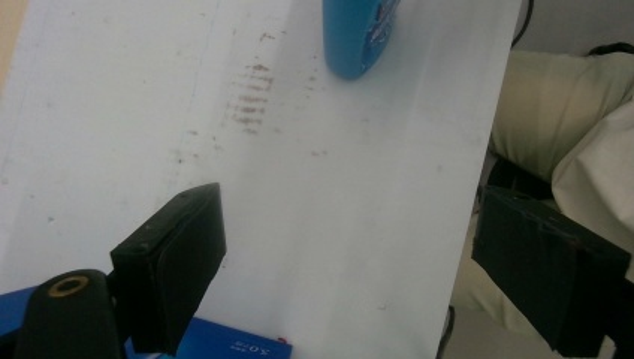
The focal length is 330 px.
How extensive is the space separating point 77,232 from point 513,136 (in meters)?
0.56

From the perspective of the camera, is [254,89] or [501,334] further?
[501,334]

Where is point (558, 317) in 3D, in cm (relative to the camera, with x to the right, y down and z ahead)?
(5.1, 2.9, 6.9)

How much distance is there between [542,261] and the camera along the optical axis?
2.85 inches

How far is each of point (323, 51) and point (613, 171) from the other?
0.35m

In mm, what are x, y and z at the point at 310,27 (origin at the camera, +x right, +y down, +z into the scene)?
(-7, -157, 333)

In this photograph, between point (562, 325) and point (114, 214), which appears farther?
point (114, 214)

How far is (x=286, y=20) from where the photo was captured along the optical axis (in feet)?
1.10

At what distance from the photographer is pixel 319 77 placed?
329 millimetres

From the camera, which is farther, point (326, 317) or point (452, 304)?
point (452, 304)

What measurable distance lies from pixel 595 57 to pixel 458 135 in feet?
0.99

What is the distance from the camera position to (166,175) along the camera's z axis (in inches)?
13.04

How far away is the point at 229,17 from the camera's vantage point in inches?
13.31

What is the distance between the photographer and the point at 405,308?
0.31 meters

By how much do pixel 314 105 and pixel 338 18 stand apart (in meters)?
0.11

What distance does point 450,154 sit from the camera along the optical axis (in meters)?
0.32

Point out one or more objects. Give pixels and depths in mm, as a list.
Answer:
- bottle (359, 38): 246 mm

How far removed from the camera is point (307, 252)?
0.32 metres
